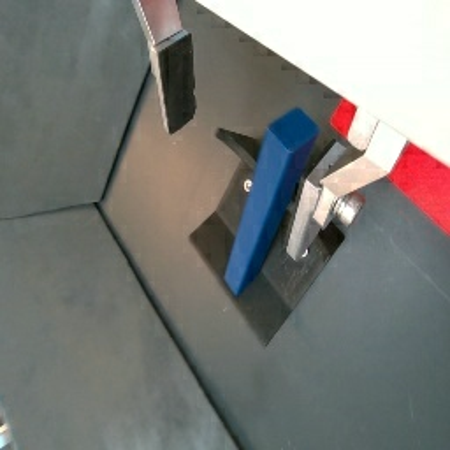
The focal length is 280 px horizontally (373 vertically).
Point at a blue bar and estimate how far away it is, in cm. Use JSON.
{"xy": [289, 143], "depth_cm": 16.3}
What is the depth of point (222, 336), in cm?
34.1
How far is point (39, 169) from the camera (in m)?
0.41
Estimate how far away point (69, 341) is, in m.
0.37
